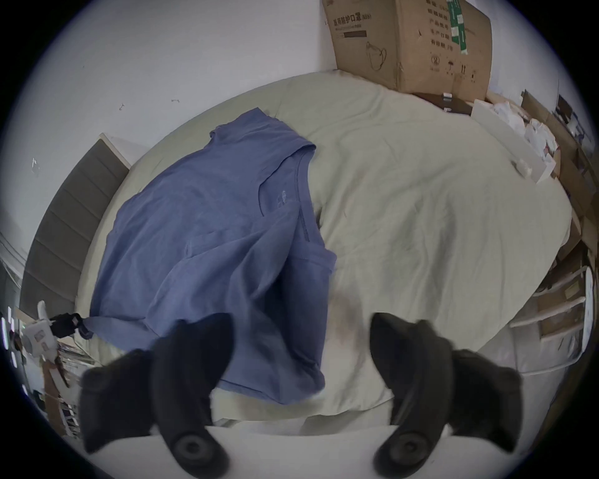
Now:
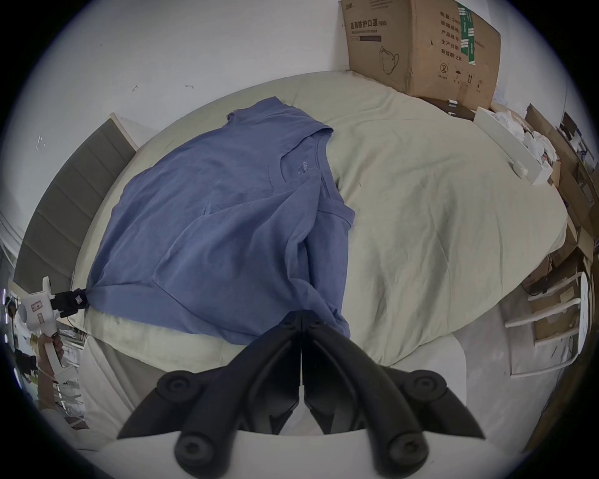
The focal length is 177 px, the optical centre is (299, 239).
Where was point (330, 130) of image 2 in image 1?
[313, 147]
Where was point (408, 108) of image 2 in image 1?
[400, 108]
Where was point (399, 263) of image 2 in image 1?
[384, 311]
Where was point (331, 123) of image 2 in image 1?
[315, 136]
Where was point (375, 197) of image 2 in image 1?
[361, 231]
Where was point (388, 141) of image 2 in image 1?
[378, 154]
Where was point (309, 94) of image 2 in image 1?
[294, 101]
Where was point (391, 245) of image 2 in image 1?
[377, 291]
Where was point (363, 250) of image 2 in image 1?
[345, 298]
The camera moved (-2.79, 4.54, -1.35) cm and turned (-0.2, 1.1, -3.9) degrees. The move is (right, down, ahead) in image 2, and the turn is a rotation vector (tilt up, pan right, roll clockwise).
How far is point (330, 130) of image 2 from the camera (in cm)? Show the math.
Match in image 1: (313, 147)
Lens distortion: too large to triangulate
Estimated depth ≈ 27.2 cm
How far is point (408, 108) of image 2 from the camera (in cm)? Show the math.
Match in image 1: (400, 108)
Lens distortion: too large to triangulate
Estimated depth ≈ 32.0 cm
